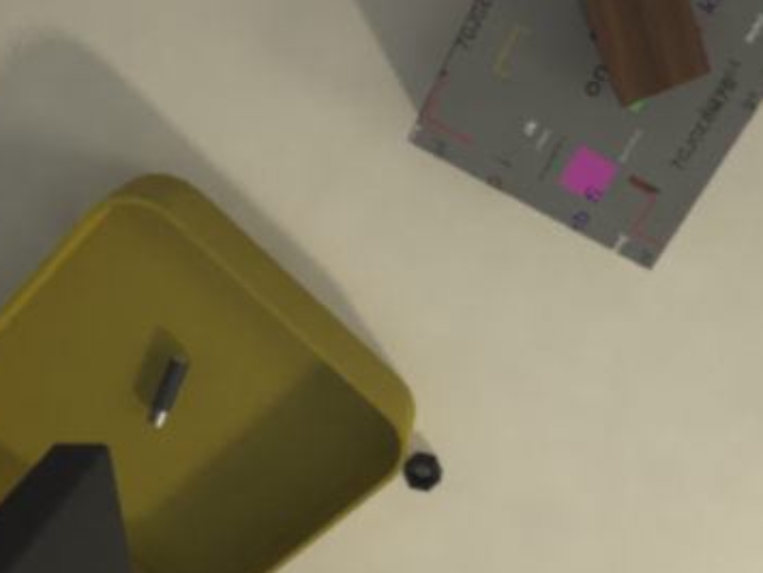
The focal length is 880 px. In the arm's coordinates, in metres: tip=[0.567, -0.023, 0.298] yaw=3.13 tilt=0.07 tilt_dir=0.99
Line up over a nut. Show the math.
Nut: pixel (419, 479)
Going straight down, the gripper lands at: (506, 124)
Gap right in the image ≈ -0.047 m
Gap up in the image ≈ -0.211 m
Image right, in the arm's axes = (cos(yaw), sin(yaw)) = (cos(3.13), sin(3.13)) = (-1.000, 0.012)
Image up, in the arm's axes = (-sin(yaw), cos(yaw)) = (-0.012, -1.000)
Move = gap right × image right + gap up × image up = -0.047 × (-1.000, 0.012) + (-0.211) × (-0.012, -1.000) = (0.050, 0.210) m
New position = tip + move = (0.567, -0.023) + (0.050, 0.210) = (0.617, 0.187) m
Distance to move = √(0.050² + 0.210²) = 0.216 m
Lined up to begin with (within 0.02 m)? 0.216 ≥ 0.02, so no
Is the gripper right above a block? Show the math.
Block: pixel (646, 26)
Going straight down, the gripper lands at: (506, 124)
Gap right in the image ≈ 0.052 m
Gap up in the image ≈ 0.041 m
Image right, in the arm's axes = (cos(yaw), sin(yaw)) = (cos(3.13), sin(3.13)) = (-1.000, 0.012)
Image up, in the arm's axes = (-sin(yaw), cos(yaw)) = (-0.012, -1.000)
Move = gap right × image right + gap up × image up = 0.052 × (-1.000, 0.012) + 0.041 × (-0.012, -1.000) = (-0.052, -0.040) m
New position = tip + move = (0.567, -0.023) + (-0.052, -0.040) = (0.515, -0.063) m
Distance to move = √((-0.052)² + (-0.040)²) = 0.066 m
Lined up (within 0.02 m)? 0.066 ≥ 0.02, so no
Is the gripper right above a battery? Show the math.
Battery: pixel (168, 389)
Going straight down, the gripper lands at: (506, 124)
Gap right in the image ≈ -0.179 m
Gap up in the image ≈ -0.151 m
Image right, in the arm's axes = (cos(yaw), sin(yaw)) = (cos(3.13), sin(3.13)) = (-1.000, 0.012)
Image up, in the arm's axes = (-sin(yaw), cos(yaw)) = (-0.012, -1.000)
Move = gap right × image right + gap up × image up = -0.179 × (-1.000, 0.012) + (-0.151) × (-0.012, -1.000) = (0.181, 0.149) m
New position = tip + move = (0.567, -0.023) + (0.181, 0.149) = (0.748, 0.126) m
Distance to move = √(0.181² + 0.149²) = 0.234 m
Lined up (within 0.02 m)? 0.234 ≥ 0.02, so no
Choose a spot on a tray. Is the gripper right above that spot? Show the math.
Tray: pixel (230, 419)
Going straight down, the gripper lands at: (506, 124)
Gap right in the image ≈ -0.152 m
Gap up in the image ≈ -0.175 m
Image right, in the arm's axes = (cos(yaw), sin(yaw)) = (cos(3.13), sin(3.13)) = (-1.000, 0.012)
Image up, in the arm's axes = (-sin(yaw), cos(yaw)) = (-0.012, -1.000)
Move = gap right × image right + gap up × image up = -0.152 × (-1.000, 0.012) + (-0.175) × (-0.012, -1.000) = (0.154, 0.173) m
New position = tip + move = (0.567, -0.023) + (0.154, 0.173) = (0.721, 0.150) m
Distance to move = √(0.154² + 0.173²) = 0.232 m
Lined up (within 0.02 m)? 0.232 ≥ 0.02, so no
